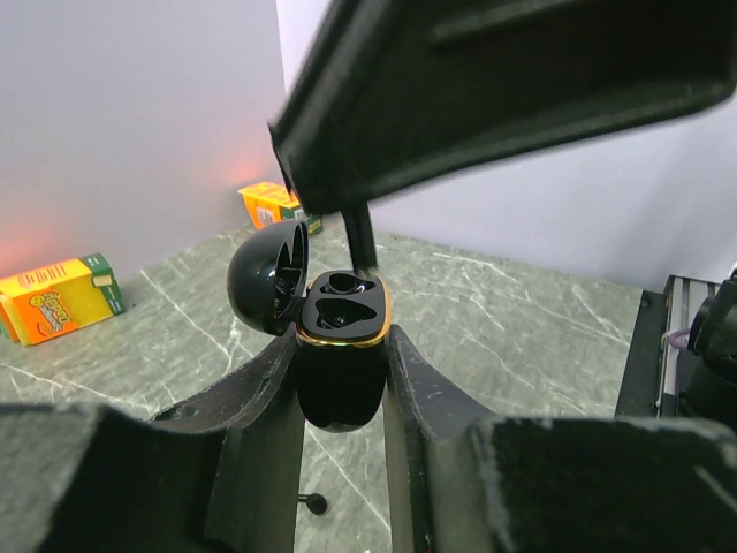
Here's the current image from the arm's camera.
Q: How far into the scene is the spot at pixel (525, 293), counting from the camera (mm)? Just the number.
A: 637
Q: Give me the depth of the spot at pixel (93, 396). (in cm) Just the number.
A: 48.7
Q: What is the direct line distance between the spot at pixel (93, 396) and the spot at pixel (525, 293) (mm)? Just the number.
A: 555
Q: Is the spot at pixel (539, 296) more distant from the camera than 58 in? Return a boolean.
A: false
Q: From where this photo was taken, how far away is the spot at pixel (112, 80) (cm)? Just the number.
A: 63.0
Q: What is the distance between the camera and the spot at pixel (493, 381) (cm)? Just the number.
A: 48.5
